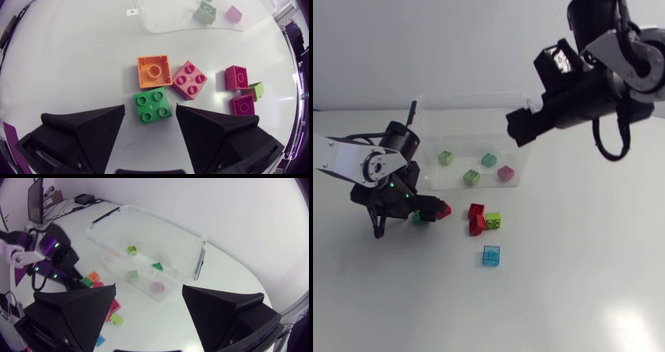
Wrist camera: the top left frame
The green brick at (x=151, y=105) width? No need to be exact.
3 cm
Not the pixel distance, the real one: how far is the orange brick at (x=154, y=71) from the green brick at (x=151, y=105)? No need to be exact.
3 cm
